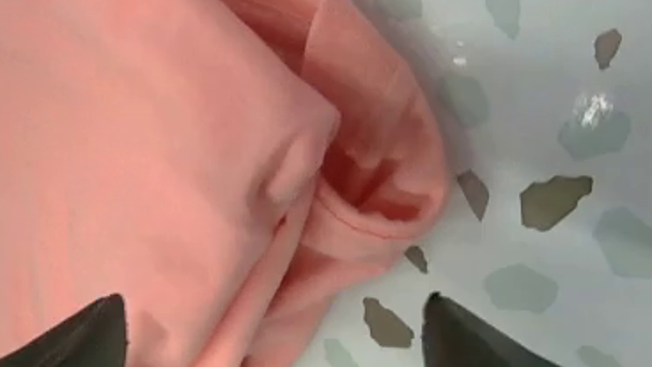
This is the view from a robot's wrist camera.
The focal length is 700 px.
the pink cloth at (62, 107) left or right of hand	left
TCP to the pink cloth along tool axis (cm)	8.7
